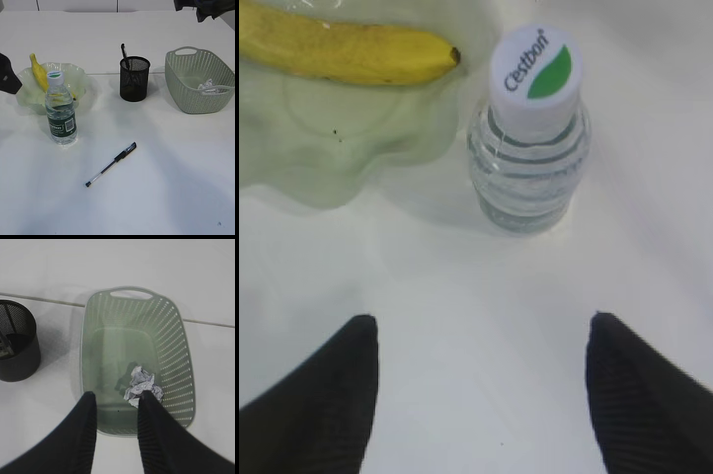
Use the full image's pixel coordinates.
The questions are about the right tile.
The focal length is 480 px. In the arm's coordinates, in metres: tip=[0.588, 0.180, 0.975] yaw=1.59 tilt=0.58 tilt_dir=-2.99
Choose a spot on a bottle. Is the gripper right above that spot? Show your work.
Bottle: at (535, 74)
Going straight down, the gripper lands at: (504, 331)
Gap right in the picture ≈ 0.016 m
Gap up in the picture ≈ 0.088 m
Picture right, in the arm's axes = (cos(yaw), sin(yaw)) = (cos(1.59), sin(1.59)) = (-0.019, 1.000)
Picture up, in the arm's axes = (-sin(yaw), cos(yaw)) = (-1.000, -0.019)
Move = gap right * picture right + gap up * picture up = 0.016 * (-0.019, 1.000) + 0.088 * (-1.000, -0.019) = (-0.088, 0.014) m
Target = tip + move = (0.588, 0.180) + (-0.088, 0.014) = (0.500, 0.194) m
Distance to move = sqrt((-0.088)^2 + 0.014^2) = 0.089 m
Lined up (within 0.02 m)? 0.089 >= 0.02, so no
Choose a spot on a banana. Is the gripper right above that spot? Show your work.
Banana: at (314, 44)
Going straight down, the gripper lands at: (504, 331)
Gap right in the picture ≈ -0.127 m
Gap up in the picture ≈ 0.192 m
Picture right, in the arm's axes = (cos(yaw), sin(yaw)) = (cos(1.59), sin(1.59)) = (-0.019, 1.000)
Picture up, in the arm's axes = (-sin(yaw), cos(yaw)) = (-1.000, -0.019)
Move = gap right * picture right + gap up * picture up = -0.127 * (-0.019, 1.000) + 0.192 * (-1.000, -0.019) = (-0.190, -0.131) m
Target = tip + move = (0.588, 0.180) + (-0.190, -0.131) = (0.398, 0.049) m
Distance to move = sqrt((-0.190)^2 + (-0.131)^2) = 0.231 m
Lined up (within 0.02 m)? 0.231 >= 0.02, so no
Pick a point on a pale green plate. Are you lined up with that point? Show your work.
Pale green plate: at (305, 148)
Going straight down, the gripper lands at: (504, 331)
Gap right in the picture ≈ -0.142 m
Gap up in the picture ≈ 0.128 m
Picture right, in the arm's axes = (cos(yaw), sin(yaw)) = (cos(1.59), sin(1.59)) = (-0.019, 1.000)
Picture up, in the arm's axes = (-sin(yaw), cos(yaw)) = (-1.000, -0.019)
Move = gap right * picture right + gap up * picture up = -0.142 * (-0.019, 1.000) + 0.128 * (-1.000, -0.019) = (-0.125, -0.144) m
Target = tip + move = (0.588, 0.180) + (-0.125, -0.144) = (0.463, 0.036) m
Distance to move = sqrt((-0.125)^2 + (-0.144)^2) = 0.191 m
Lined up (within 0.02 m)? 0.191 >= 0.02, so no
